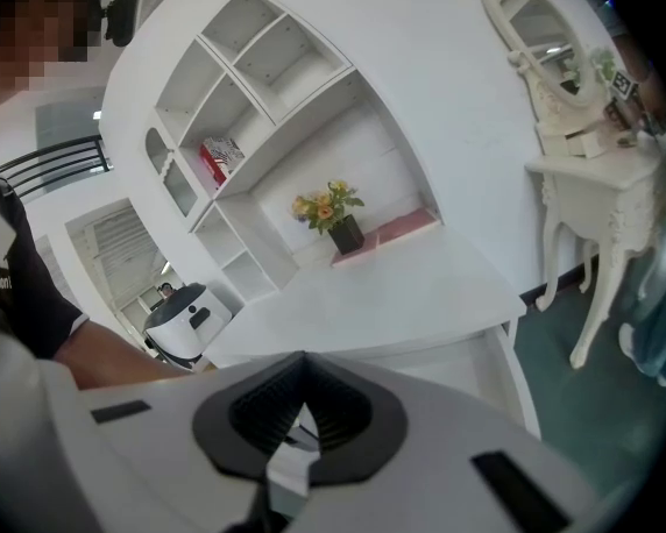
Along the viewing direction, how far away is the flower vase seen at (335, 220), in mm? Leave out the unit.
606
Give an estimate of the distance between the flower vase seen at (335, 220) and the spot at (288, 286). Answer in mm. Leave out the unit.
386
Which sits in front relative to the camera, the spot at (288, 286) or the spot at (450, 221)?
spot at (450, 221)
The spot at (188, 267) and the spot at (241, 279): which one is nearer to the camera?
spot at (241, 279)
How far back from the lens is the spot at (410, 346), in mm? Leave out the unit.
257
